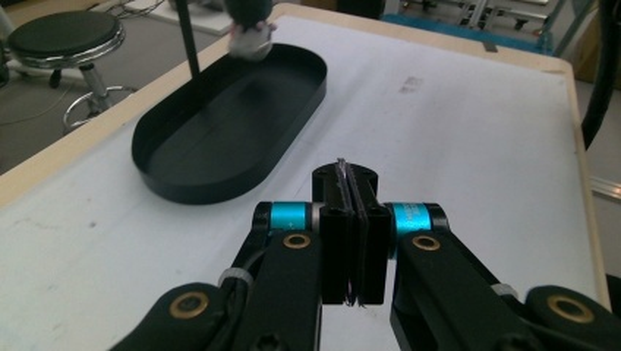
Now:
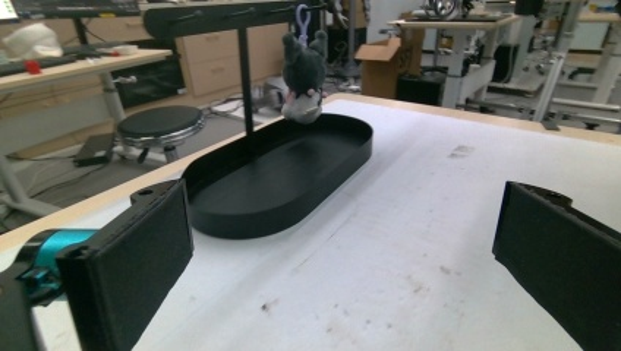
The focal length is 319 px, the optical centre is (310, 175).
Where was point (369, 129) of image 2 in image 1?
[324, 65]
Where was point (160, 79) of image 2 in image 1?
out of view
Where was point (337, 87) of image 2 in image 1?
out of view
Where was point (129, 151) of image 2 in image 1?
[30, 66]
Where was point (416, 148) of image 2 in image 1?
[369, 82]
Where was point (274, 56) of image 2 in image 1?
out of view
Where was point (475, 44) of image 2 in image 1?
out of view
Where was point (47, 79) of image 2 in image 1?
out of view
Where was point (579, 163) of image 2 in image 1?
[511, 93]
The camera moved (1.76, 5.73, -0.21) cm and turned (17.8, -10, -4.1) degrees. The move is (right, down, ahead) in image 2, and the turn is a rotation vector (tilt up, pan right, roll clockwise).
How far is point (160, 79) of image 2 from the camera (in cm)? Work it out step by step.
Same point in image 1: out of view, so can't triangulate
Depth: about 250.0 cm
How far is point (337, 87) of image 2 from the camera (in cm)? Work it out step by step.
Same point in image 1: out of view, so can't triangulate
Depth: about 319.1 cm
